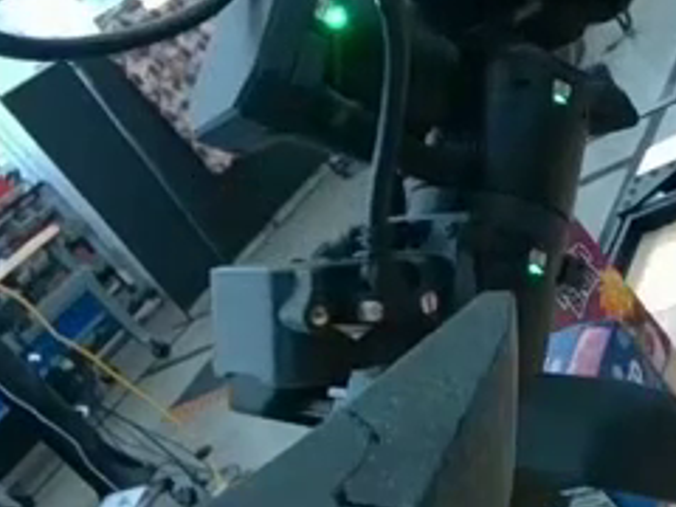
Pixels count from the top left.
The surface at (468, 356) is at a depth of 8.7 cm.
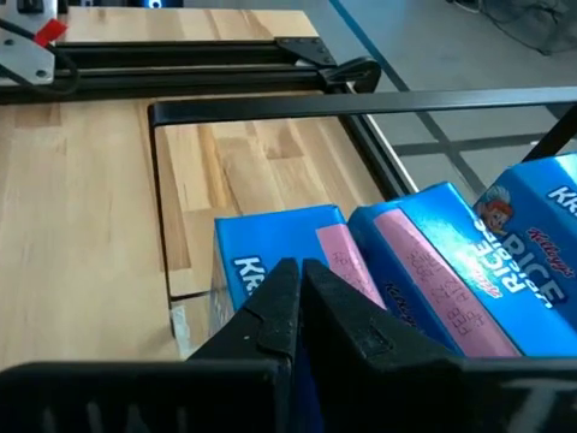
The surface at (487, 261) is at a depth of 12.2 cm.
